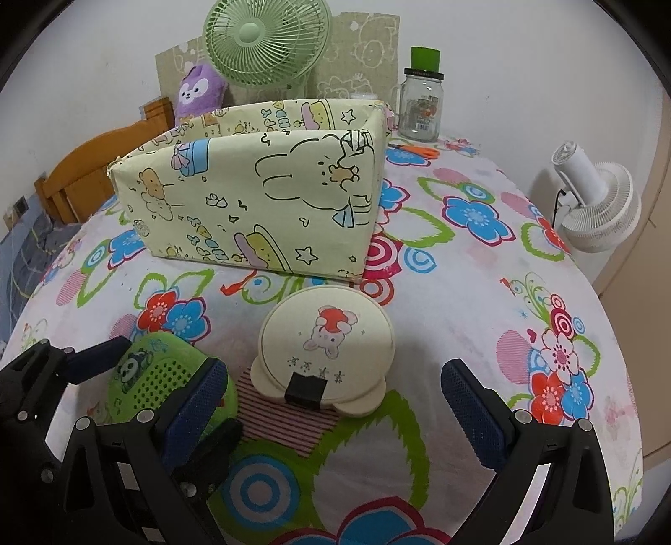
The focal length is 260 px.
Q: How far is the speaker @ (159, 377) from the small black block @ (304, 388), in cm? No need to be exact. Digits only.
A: 8
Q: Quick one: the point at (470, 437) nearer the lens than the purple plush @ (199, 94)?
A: yes
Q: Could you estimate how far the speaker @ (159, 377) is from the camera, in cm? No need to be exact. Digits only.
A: 11
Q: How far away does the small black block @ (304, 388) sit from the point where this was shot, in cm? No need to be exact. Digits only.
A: 12
